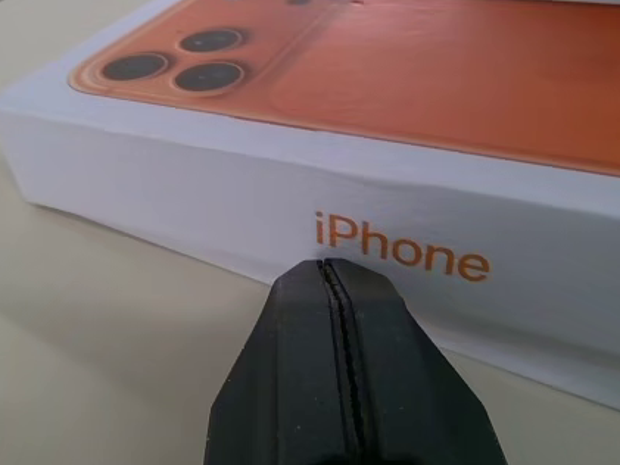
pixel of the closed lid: (x=417, y=202)
